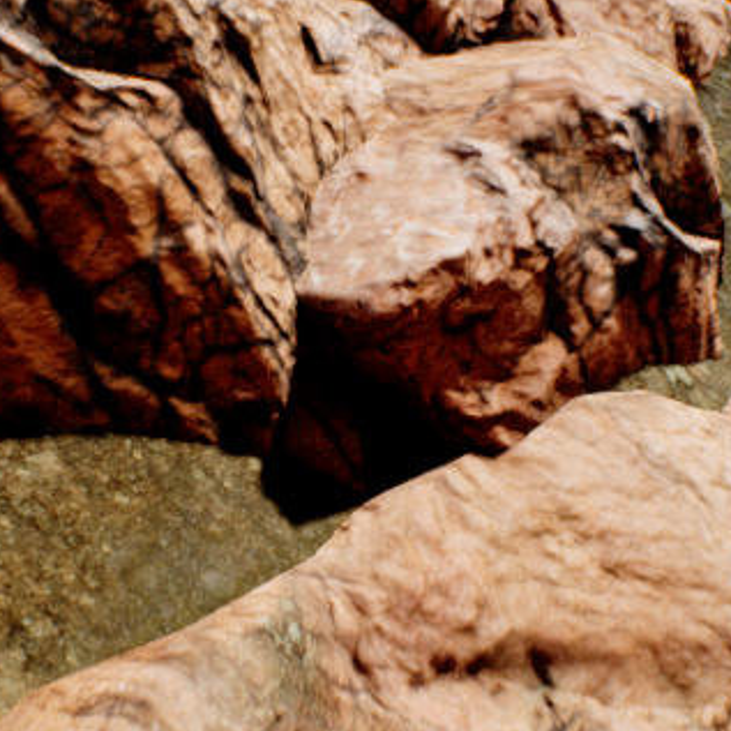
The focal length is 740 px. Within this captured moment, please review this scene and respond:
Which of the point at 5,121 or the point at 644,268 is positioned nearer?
the point at 5,121

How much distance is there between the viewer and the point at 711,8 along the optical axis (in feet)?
112

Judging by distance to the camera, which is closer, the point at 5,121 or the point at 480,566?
the point at 5,121

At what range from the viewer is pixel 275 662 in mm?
14489

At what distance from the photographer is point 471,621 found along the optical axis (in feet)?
54.9

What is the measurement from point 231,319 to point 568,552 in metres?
9.49

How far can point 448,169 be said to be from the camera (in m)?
20.1

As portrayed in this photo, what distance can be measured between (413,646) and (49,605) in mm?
7670

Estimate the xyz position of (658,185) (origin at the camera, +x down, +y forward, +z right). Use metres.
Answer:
(-5.47, 22.37, 8.77)

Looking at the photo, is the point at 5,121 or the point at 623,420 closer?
the point at 5,121

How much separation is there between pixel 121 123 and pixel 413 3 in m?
14.7

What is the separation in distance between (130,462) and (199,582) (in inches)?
122

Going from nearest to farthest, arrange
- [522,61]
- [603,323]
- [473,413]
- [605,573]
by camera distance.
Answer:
[605,573] < [473,413] < [603,323] < [522,61]

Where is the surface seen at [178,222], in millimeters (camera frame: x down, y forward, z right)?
(-3244, 16288, -4232)

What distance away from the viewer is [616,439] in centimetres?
1943

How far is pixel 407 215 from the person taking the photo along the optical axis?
61.5 ft

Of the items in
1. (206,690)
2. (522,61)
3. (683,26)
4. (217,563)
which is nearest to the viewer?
(206,690)

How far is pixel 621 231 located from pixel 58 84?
1453cm

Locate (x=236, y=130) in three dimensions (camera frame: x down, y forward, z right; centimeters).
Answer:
(-568, 1733, -313)

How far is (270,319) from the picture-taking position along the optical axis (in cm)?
1764

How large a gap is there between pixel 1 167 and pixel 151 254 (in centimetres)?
347

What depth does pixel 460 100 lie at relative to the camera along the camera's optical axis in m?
23.0

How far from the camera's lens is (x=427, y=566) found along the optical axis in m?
16.9
